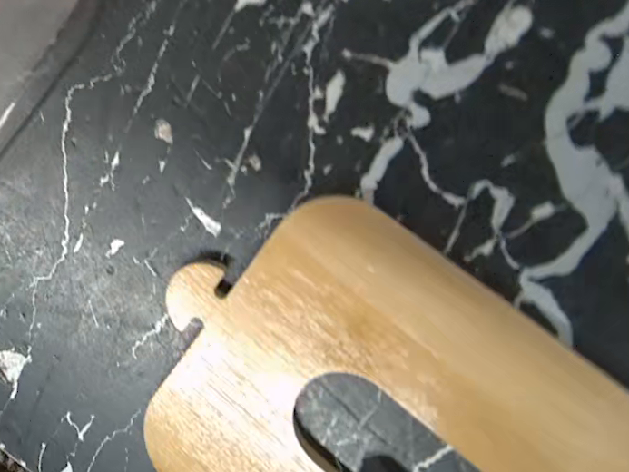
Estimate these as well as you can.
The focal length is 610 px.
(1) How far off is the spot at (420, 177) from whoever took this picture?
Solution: The camera is 20.5cm from the spot at (420, 177).
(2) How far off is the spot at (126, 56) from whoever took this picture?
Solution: The camera is 20.0cm from the spot at (126, 56).
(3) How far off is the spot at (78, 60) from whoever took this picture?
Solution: The camera is 20.1cm from the spot at (78, 60).
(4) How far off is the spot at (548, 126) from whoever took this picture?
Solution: The camera is 20.2cm from the spot at (548, 126).
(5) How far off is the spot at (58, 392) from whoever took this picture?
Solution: The camera is 22.0cm from the spot at (58, 392).
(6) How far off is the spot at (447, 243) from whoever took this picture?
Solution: The camera is 20.8cm from the spot at (447, 243).
